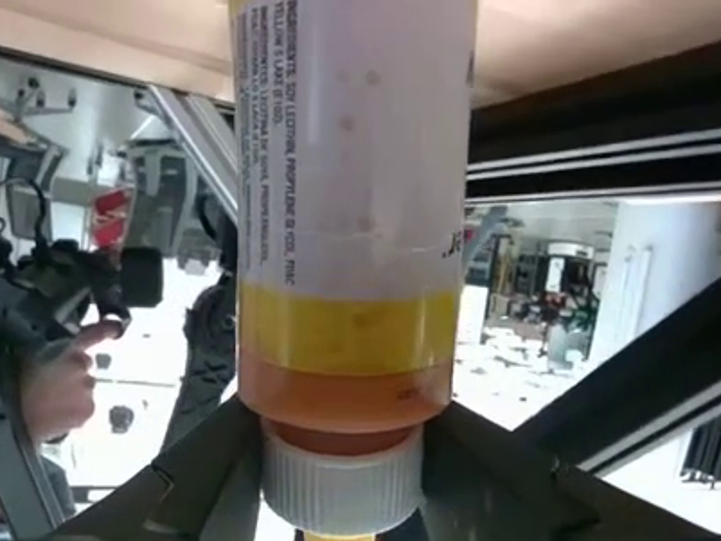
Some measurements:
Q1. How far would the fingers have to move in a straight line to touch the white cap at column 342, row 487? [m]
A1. 0.021

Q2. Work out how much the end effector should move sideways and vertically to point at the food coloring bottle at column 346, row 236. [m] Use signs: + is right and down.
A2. [-0.003, -0.038]

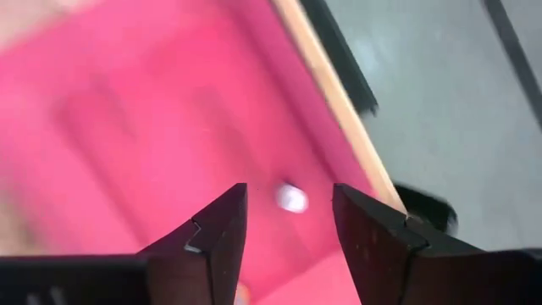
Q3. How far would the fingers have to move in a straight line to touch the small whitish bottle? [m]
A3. 0.093

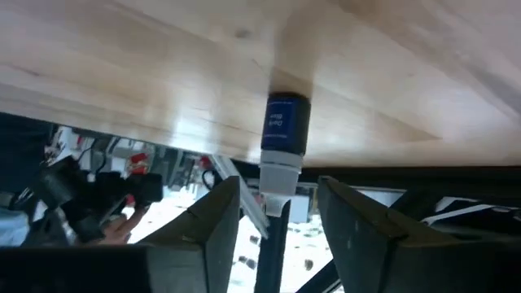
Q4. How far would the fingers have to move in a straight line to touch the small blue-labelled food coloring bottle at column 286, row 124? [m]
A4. 0.027

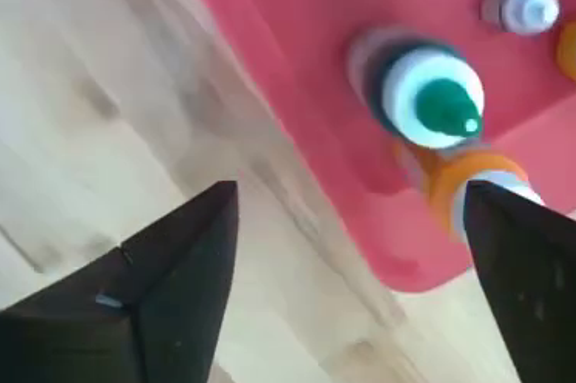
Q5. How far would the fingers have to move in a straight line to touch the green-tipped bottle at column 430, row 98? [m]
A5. 0.045

